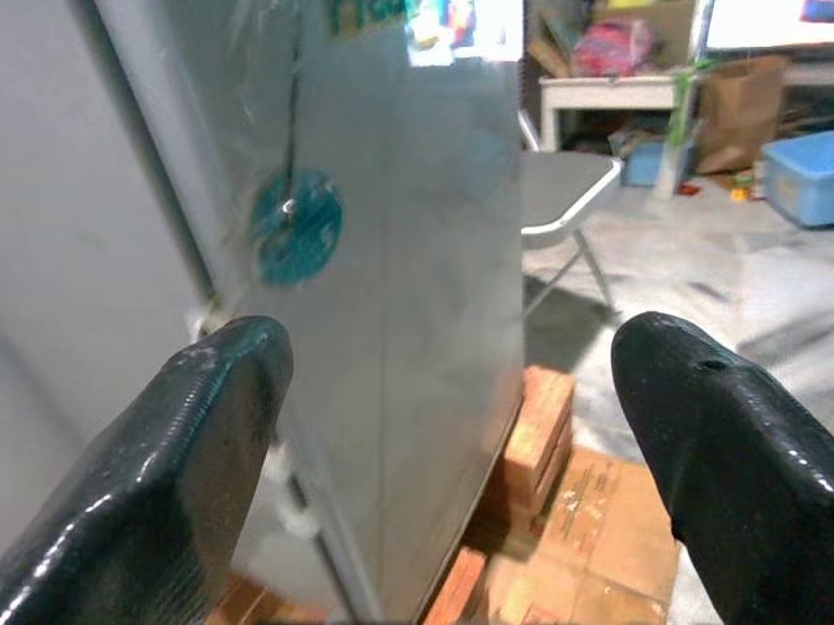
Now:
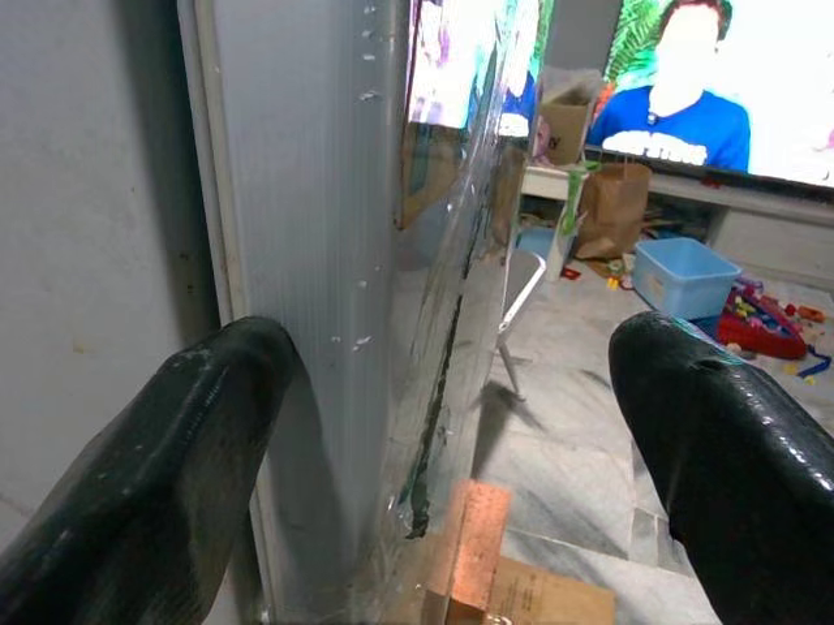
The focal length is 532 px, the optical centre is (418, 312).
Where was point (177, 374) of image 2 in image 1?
on the gripper
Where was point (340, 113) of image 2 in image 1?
out of view
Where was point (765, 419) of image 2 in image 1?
on the gripper
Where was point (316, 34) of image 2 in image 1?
out of view
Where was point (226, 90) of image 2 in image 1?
out of view
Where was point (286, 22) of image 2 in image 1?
out of view
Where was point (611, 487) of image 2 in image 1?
hidden
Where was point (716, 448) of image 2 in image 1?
on the gripper
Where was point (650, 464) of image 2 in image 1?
on the gripper
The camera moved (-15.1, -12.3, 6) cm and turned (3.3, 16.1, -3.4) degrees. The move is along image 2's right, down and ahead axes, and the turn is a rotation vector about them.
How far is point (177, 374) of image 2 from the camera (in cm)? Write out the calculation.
Same point in image 1: it moves with the camera, so can't triangulate
Depth ≈ 7.0 cm
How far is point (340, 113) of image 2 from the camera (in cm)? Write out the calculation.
Same point in image 1: out of view, so can't triangulate
Depth ≈ 7.8 cm
